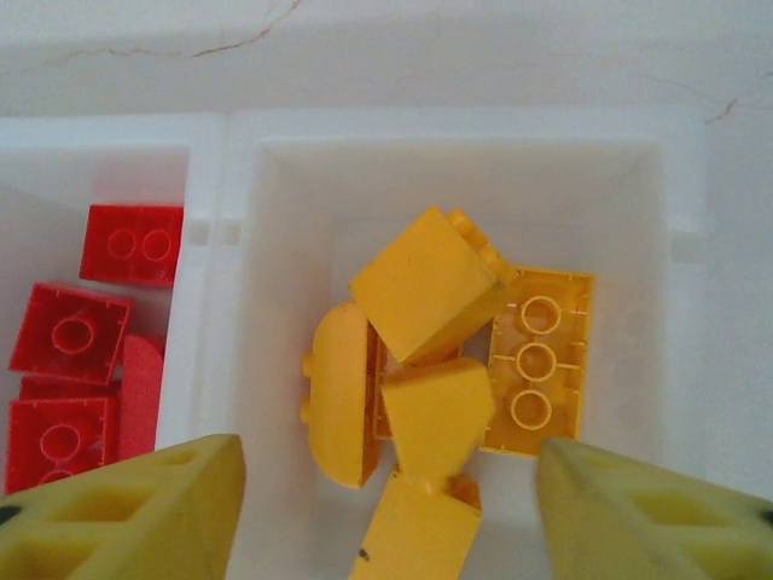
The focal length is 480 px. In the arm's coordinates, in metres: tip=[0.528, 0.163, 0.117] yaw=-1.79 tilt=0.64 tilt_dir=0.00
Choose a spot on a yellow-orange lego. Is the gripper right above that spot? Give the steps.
Yellow-orange lego: pixel (339, 365)
Going straight down, the gripper lands at: (415, 429)
Error right in the image: about -0.025 m
Error up in the image: about 0.018 m
Image right, in the arm's axes = (cos(yaw), sin(yaw)) = (cos(-1.79), sin(-1.79)) = (-0.217, -0.976)
Image up, in the arm's axes = (-sin(yaw), cos(yaw)) = (0.976, -0.217)
Move = error right * image right + error up * image up = -0.025 * (-0.217, -0.976) + 0.018 * (0.976, -0.217) = (0.023, 0.020) m
Goal = tip + move = (0.528, 0.163) + (0.023, 0.020) = (0.551, 0.183) m
Distance to move = sqrt(0.023^2 + 0.020^2) = 0.030 m
Lined up (within 0.02 m)? 0.030 >= 0.02, so no
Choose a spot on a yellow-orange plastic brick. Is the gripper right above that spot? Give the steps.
Yellow-orange plastic brick: pixel (441, 404)
Going straight down, the gripper lands at: (415, 429)
Error right in the image: about 0.008 m
Error up in the image: about 0.007 m
Image right, in the arm's axes = (cos(yaw), sin(yaw)) = (cos(-1.79), sin(-1.79)) = (-0.217, -0.976)
Image up, in the arm's axes = (-sin(yaw), cos(yaw)) = (0.976, -0.217)
Move = error right * image right + error up * image up = 0.008 * (-0.217, -0.976) + 0.007 * (0.976, -0.217) = (0.005, -0.009) m
Goal = tip + move = (0.528, 0.163) + (0.005, -0.009) = (0.533, 0.154) m
Distance to move = sqrt(0.005^2 + (-0.009)^2) = 0.010 m
Lined up (within 0.02 m)? 0.010 < 0.02, so yes
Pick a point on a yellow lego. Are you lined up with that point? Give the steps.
Yellow lego: pixel (439, 283)
Going straight down, the gripper lands at: (415, 429)
Error right in the image: about 0.008 m
Error up in the image: about 0.042 m
Image right, in the arm's axes = (cos(yaw), sin(yaw)) = (cos(-1.79), sin(-1.79)) = (-0.217, -0.976)
Image up, in the arm's axes = (-sin(yaw), cos(yaw)) = (0.976, -0.217)
Move = error right * image right + error up * image up = 0.008 * (-0.217, -0.976) + 0.042 * (0.976, -0.217) = (0.039, -0.017) m
Goal = tip + move = (0.528, 0.163) + (0.039, -0.017) = (0.567, 0.146) m
Distance to move = sqrt(0.039^2 + (-0.017)^2) = 0.043 m
Lined up (within 0.02 m)? 0.043 >= 0.02, so no
